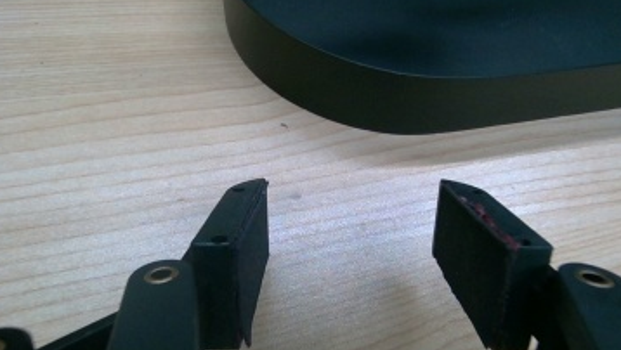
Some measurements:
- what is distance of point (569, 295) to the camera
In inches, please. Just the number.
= 2.3
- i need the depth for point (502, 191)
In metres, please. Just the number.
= 0.136
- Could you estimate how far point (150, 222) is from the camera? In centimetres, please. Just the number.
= 11.7
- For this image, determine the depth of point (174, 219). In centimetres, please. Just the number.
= 11.8
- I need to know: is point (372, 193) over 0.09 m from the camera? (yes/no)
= Yes
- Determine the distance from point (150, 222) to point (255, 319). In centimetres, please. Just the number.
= 4.5
